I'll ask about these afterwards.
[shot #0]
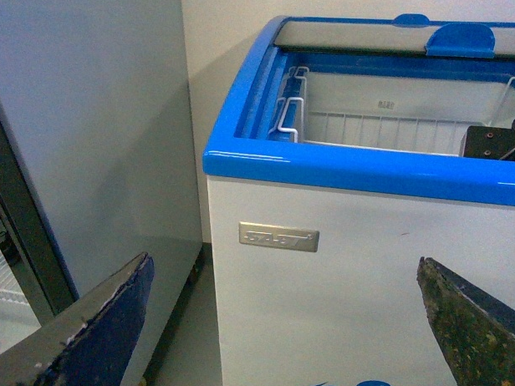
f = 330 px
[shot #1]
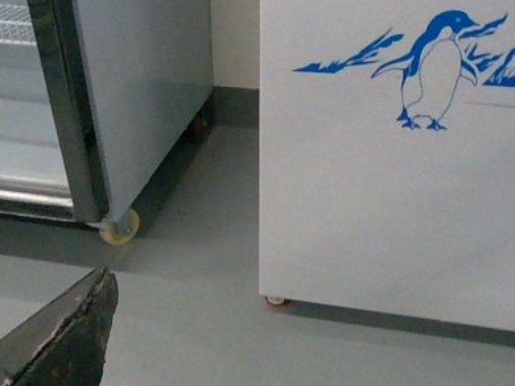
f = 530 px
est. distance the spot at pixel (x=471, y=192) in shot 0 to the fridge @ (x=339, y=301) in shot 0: 0.158m
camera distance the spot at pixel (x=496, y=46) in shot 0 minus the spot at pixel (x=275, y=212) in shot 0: 0.165m
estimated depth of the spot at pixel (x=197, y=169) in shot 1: 1.149m
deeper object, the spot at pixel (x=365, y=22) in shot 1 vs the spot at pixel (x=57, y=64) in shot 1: the spot at pixel (x=57, y=64) in shot 1
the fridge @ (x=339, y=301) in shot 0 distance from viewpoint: 0.333m
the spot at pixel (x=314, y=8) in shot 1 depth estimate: 0.498m
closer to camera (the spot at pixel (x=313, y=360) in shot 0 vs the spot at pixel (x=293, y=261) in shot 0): the spot at pixel (x=293, y=261) in shot 0
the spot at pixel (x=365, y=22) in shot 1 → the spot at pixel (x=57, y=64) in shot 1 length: 0.345m
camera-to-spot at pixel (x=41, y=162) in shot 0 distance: 0.408m
